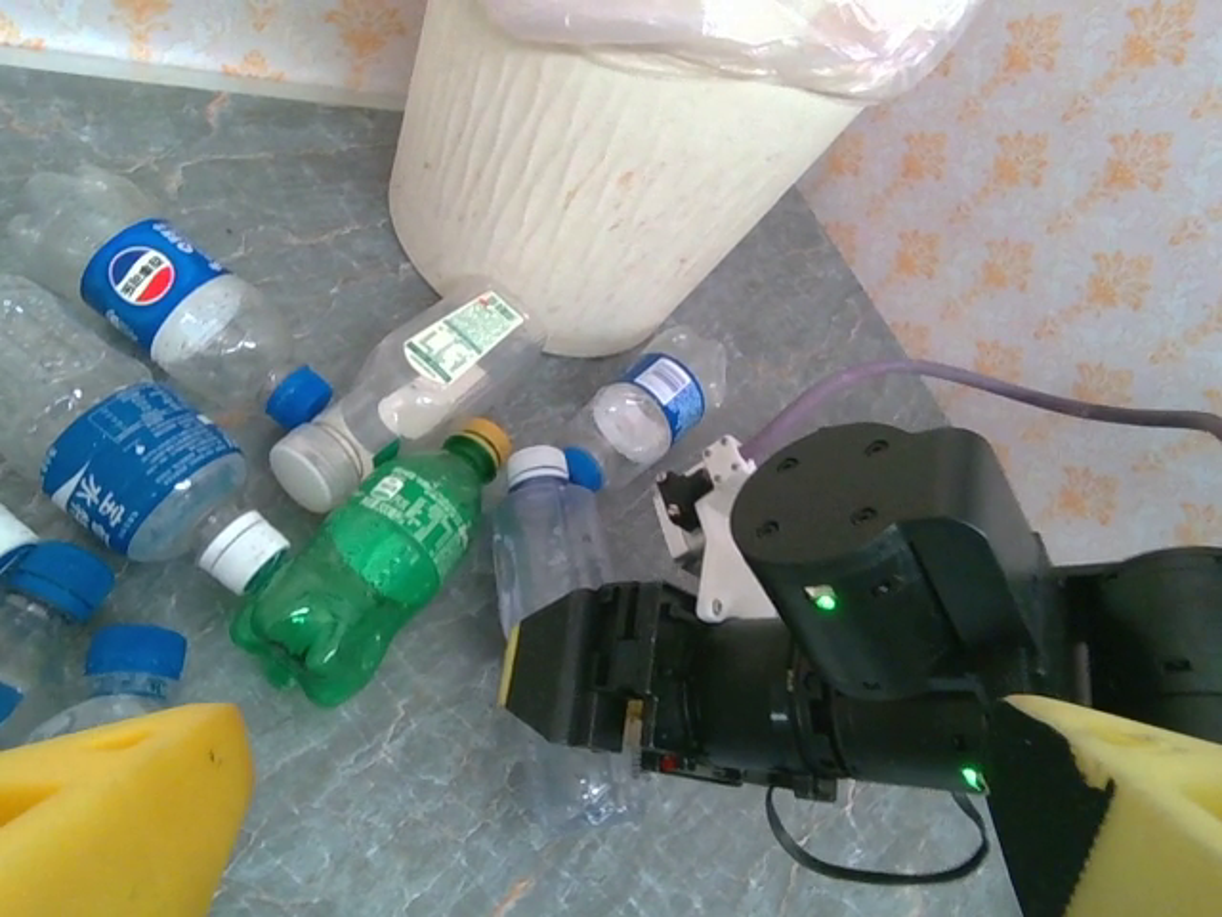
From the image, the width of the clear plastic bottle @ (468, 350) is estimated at 5.6 cm.
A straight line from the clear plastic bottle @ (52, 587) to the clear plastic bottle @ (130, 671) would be 4.3 cm long.
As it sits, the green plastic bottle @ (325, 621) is 6.1 cm tall.
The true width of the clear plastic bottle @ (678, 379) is 4.9 cm.
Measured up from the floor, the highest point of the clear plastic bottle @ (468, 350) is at 6.1 cm.
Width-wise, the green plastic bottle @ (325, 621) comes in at 5.7 cm.
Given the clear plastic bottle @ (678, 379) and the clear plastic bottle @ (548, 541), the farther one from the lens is the clear plastic bottle @ (678, 379).
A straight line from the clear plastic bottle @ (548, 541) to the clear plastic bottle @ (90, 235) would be 25.3 cm long.
